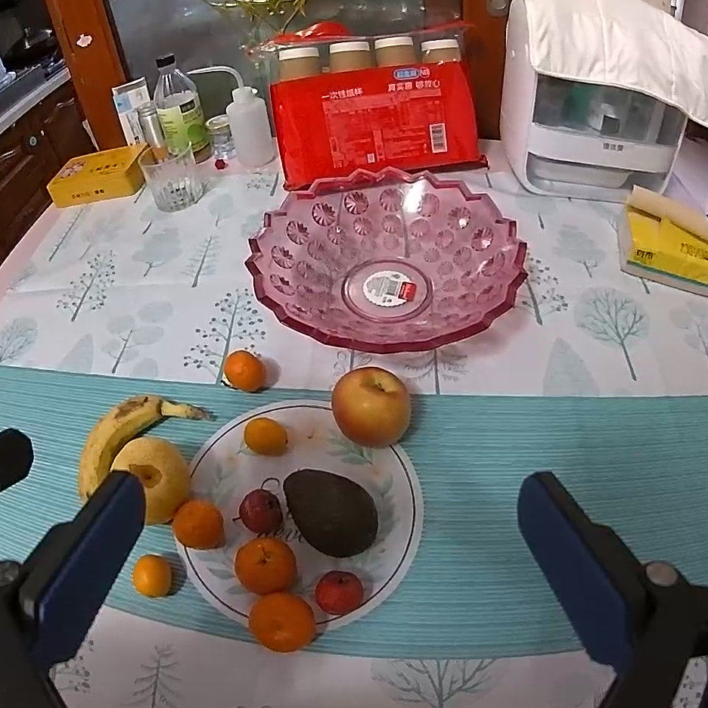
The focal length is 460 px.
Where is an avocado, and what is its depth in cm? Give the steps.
Pixel: (331, 512)
Edge pixels: (294, 523), (371, 497)
Size in pixels = √((371 − 294)² + (523 − 497)²) = 81 px
True size ≈ 5.8 cm
Distance from the camera = focal length × true size / size in pixels = 460 × 5.8 / 81 = 32.9 cm
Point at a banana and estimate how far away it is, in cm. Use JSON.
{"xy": [138, 413], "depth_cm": 39.9}
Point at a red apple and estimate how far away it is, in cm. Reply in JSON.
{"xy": [340, 590], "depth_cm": 29.0}
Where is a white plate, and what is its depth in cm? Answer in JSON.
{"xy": [226, 470], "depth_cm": 38.5}
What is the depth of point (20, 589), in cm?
6.2
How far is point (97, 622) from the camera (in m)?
0.30
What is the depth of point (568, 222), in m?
0.55
